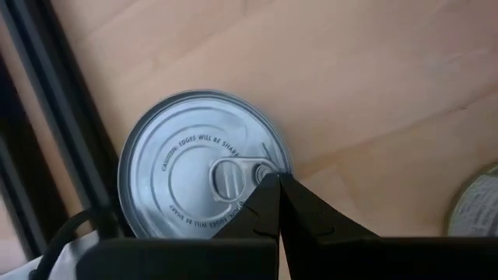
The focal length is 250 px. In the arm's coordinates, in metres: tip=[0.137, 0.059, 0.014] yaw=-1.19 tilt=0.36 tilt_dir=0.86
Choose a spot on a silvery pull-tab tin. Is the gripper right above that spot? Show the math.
Silvery pull-tab tin: pixel (203, 172)
Going straight down, the gripper lands at: (279, 174)
Error right in the image: about -0.039 m
Error up in the image: about 0.003 m
Image right, in the arm's axes = (cos(yaw), sin(yaw)) = (cos(-1.19), sin(-1.19)) = (0.372, -0.928)
Image up, in the arm's axes = (-sin(yaw), cos(yaw)) = (0.928, 0.372)
Move = error right * image right + error up * image up = -0.039 * (0.372, -0.928) + 0.003 * (0.928, 0.372) = (-0.012, 0.037) m
Goal = tip + move = (0.137, 0.059) + (-0.012, 0.037) = (0.125, 0.096) m
Length of the move = sqrt((-0.012)^2 + 0.037^2) = 0.039 m
Lined up (within 0.02 m)? 0.039 >= 0.02, so no
